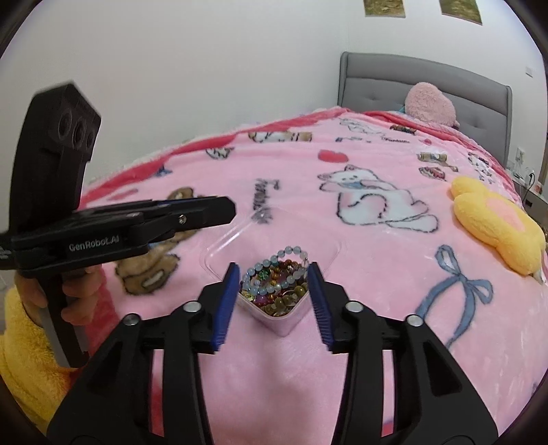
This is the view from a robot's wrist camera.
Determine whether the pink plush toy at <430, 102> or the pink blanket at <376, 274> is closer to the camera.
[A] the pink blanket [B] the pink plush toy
[A] the pink blanket

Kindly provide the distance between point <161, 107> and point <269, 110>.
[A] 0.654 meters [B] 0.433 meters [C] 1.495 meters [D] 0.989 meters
[A] 0.654 meters

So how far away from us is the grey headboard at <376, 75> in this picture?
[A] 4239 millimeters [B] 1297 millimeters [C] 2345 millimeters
[B] 1297 millimeters

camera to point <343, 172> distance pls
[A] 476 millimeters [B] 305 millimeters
[A] 476 millimeters

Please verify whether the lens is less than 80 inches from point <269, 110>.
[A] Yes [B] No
[A] Yes

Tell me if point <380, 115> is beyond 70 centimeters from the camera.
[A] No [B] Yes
[B] Yes

